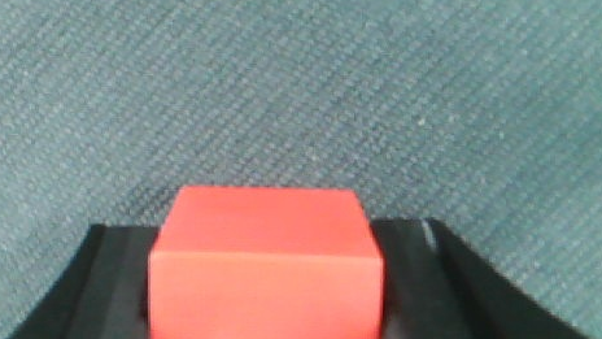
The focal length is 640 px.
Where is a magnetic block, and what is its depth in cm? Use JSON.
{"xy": [266, 276], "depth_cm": 9.3}
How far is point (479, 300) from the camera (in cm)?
8.5
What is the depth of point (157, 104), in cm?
13.0
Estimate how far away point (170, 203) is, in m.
0.131
